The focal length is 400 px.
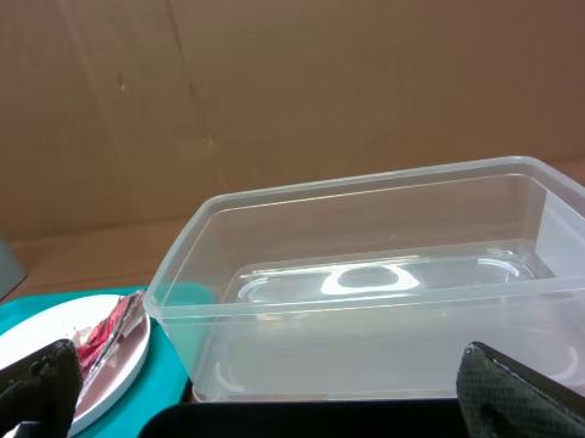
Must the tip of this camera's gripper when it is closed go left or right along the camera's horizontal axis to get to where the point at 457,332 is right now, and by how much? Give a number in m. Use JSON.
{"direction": "right", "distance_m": 0.114}

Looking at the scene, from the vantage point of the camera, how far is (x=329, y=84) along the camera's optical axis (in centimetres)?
55.3

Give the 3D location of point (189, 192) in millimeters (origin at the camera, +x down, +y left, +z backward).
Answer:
(-43, 168, -637)

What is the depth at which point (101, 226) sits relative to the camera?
674 mm

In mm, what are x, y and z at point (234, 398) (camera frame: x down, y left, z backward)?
(140, 45, -306)

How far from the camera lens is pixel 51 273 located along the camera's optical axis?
1.848ft

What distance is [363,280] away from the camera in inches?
16.32

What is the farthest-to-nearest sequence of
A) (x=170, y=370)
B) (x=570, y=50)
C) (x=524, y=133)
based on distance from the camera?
(x=524, y=133), (x=570, y=50), (x=170, y=370)

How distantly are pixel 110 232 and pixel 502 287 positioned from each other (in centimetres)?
60.3

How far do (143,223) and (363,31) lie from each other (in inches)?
17.92

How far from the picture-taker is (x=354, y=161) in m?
0.602

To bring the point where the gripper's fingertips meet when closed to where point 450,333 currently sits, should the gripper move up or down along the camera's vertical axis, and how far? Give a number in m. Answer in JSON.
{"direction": "down", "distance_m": 0.041}

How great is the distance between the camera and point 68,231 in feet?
2.240

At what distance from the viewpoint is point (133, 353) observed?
1.125 feet

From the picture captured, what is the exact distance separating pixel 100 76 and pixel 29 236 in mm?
342

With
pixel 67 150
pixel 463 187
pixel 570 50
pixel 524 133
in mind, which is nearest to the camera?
pixel 463 187

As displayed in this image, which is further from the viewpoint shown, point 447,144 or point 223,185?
point 223,185

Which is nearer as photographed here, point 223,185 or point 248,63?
point 248,63

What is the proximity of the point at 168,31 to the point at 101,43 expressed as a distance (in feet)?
0.329

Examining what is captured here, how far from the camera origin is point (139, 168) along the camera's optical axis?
62.1 cm

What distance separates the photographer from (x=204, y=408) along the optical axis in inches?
9.99

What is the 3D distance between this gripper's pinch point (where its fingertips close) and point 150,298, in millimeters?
199

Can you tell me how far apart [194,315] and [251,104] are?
39.1cm

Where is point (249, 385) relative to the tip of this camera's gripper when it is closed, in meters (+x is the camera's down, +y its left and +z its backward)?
(0.097, 0.028, -0.216)

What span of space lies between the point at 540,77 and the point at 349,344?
477 mm

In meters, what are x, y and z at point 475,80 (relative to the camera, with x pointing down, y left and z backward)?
(-0.186, -0.245, -0.544)

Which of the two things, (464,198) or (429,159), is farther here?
(429,159)
